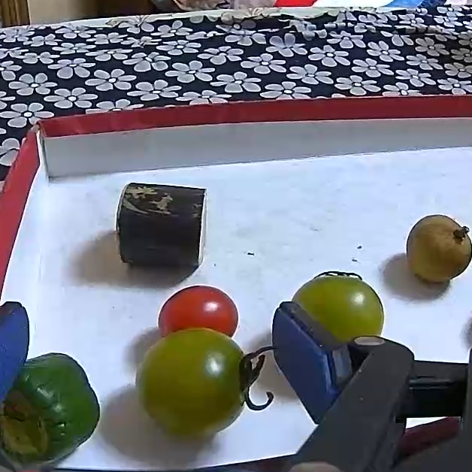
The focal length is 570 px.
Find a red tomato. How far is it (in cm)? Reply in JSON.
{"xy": [201, 307], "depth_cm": 18.8}
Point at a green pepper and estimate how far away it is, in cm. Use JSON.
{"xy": [46, 415], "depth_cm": 14.0}
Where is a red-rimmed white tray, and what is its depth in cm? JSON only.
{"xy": [313, 184], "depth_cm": 28.7}
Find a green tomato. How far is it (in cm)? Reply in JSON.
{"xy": [338, 300], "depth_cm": 17.9}
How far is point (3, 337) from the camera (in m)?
0.12
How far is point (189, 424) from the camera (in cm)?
15.6
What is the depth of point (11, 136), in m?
0.35
